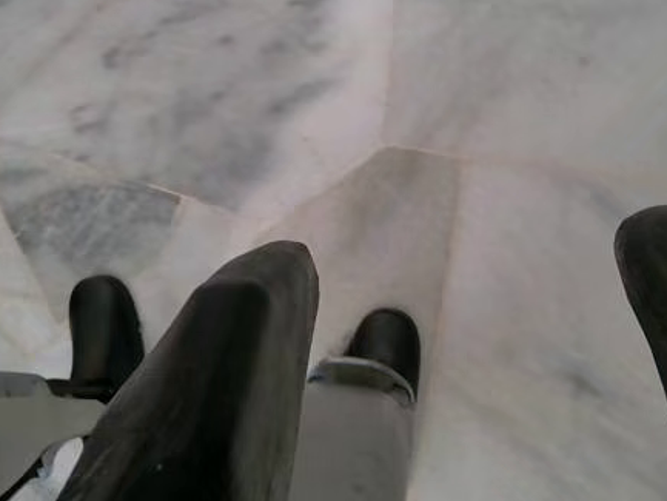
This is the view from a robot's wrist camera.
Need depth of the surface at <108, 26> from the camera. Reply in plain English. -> The surface at <108, 26> lies at roughly 0.678 m from the camera.
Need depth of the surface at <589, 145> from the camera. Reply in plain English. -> The surface at <589, 145> lies at roughly 0.598 m from the camera.
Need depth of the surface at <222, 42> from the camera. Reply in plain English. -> The surface at <222, 42> lies at roughly 0.658 m from the camera.
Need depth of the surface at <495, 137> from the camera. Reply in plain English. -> The surface at <495, 137> lies at roughly 0.612 m from the camera.
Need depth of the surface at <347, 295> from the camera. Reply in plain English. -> The surface at <347, 295> lies at roughly 0.646 m from the camera.
